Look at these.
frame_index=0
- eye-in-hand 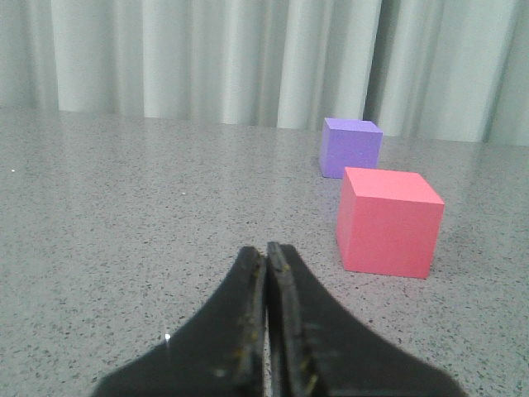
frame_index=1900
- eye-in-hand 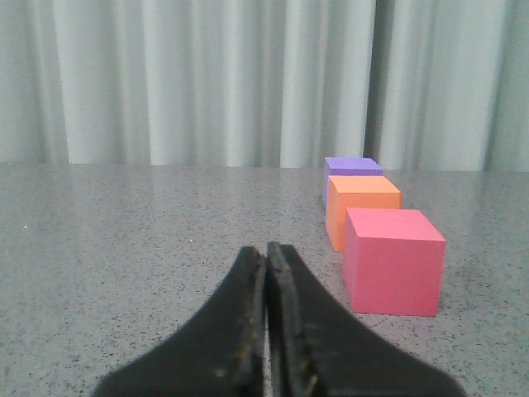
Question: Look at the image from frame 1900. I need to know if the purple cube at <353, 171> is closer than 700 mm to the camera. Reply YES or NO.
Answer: YES

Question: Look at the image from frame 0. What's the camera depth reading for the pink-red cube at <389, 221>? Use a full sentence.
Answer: From where the picture was taken, the pink-red cube at <389, 221> is about 280 mm away.

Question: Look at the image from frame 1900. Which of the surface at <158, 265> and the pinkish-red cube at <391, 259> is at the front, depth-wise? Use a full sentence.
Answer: Looking at the surface at <158, 265> and the pinkish-red cube at <391, 259>, the camera sits closer to the pinkish-red cube at <391, 259>.

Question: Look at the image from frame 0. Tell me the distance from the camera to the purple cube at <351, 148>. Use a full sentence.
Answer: From the lens, the purple cube at <351, 148> is about 471 mm away.

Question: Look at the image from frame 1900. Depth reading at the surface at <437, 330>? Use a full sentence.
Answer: The distance from the camera to the surface at <437, 330> is 280 mm.

